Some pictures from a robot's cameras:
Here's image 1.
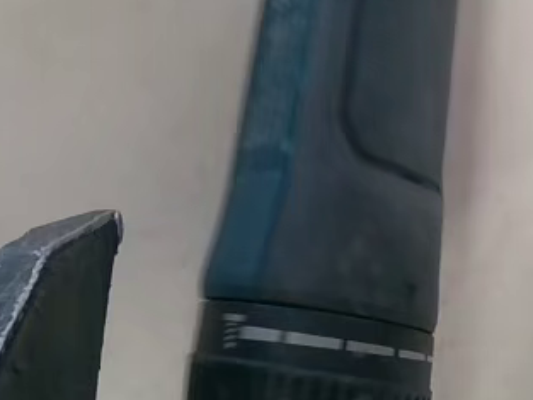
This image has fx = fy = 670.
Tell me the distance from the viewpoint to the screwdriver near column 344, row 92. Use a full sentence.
The screwdriver near column 344, row 92 has a depth from the camera of 9.7 centimetres.
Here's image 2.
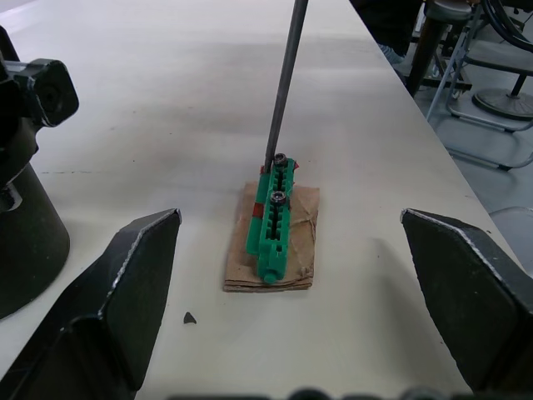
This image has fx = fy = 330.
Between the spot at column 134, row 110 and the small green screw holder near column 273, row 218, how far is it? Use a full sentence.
The straight-line distance between the small green screw holder near column 273, row 218 and the spot at column 134, row 110 is 12.9 centimetres.
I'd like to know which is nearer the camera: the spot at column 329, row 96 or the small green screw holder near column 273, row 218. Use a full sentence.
Depth-wise, of the spot at column 329, row 96 and the small green screw holder near column 273, row 218, the nearer is the small green screw holder near column 273, row 218.
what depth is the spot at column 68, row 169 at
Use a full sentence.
The z-distance from the camera to the spot at column 68, row 169 is 14.8 centimetres.
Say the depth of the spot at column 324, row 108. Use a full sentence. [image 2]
In camera coordinates, the spot at column 324, row 108 has a depth of 19.7 centimetres.
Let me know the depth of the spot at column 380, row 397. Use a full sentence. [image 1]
The spot at column 380, row 397 appears at a camera distance of 8.9 centimetres.
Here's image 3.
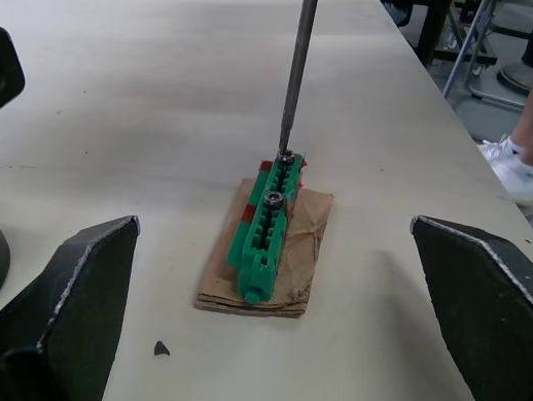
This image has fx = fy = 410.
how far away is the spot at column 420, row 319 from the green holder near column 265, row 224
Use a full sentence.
As the crow flies, the green holder near column 265, row 224 to the spot at column 420, row 319 is 4.5 centimetres.
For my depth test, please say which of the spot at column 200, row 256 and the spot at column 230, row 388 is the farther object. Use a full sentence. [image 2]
Between the spot at column 200, row 256 and the spot at column 230, row 388, the object deeper in the scene is the spot at column 200, row 256.
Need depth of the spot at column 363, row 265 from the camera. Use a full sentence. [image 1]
Relative to the camera, the spot at column 363, row 265 sits at a depth of 9.2 centimetres.
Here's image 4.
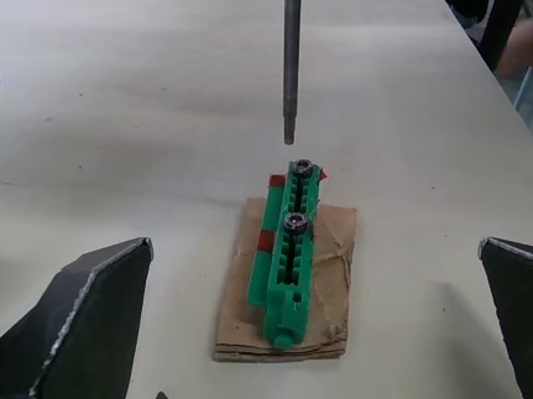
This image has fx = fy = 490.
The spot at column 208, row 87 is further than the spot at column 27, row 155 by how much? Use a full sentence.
Relative to the spot at column 27, row 155, the spot at column 208, row 87 is further back by 3.9 centimetres.
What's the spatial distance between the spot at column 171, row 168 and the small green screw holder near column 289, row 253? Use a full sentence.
From the spot at column 171, row 168 to the small green screw holder near column 289, row 253 it is 6.3 centimetres.
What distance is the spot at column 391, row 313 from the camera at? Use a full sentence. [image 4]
The spot at column 391, row 313 sits 10.9 centimetres from the camera.
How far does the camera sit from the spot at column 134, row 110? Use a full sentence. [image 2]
The image puts the spot at column 134, row 110 at a depth of 19.2 centimetres.
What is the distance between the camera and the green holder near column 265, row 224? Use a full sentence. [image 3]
The green holder near column 265, row 224 has a depth from the camera of 10.8 centimetres.
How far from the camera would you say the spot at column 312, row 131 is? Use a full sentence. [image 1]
The depth of the spot at column 312, row 131 is 9.5 centimetres.
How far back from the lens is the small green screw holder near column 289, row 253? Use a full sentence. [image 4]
The depth of the small green screw holder near column 289, row 253 is 10.5 centimetres.
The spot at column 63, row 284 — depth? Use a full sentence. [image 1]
Seen from the camera, the spot at column 63, row 284 lies at a depth of 8.2 centimetres.
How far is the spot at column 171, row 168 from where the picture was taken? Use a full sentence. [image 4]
The spot at column 171, row 168 appears at a camera distance of 15.4 centimetres.
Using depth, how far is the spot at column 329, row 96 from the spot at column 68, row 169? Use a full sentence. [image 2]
Going straight from the spot at column 329, row 96 to the spot at column 68, row 169 covers 15.3 centimetres.
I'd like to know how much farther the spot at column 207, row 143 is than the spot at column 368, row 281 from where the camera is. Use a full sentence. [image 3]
The difference in camera distance, the spot at column 207, row 143 minus the spot at column 368, row 281, is 4.6 centimetres.
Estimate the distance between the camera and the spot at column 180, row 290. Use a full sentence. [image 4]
The depth of the spot at column 180, row 290 is 11.5 centimetres.
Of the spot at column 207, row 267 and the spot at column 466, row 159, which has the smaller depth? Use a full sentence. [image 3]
Between the spot at column 207, row 267 and the spot at column 466, row 159, the one closer to the camera is the spot at column 207, row 267.
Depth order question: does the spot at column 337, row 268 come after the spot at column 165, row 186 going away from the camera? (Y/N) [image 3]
N.
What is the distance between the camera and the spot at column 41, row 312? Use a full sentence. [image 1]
The spot at column 41, row 312 appears at a camera distance of 7.3 centimetres.
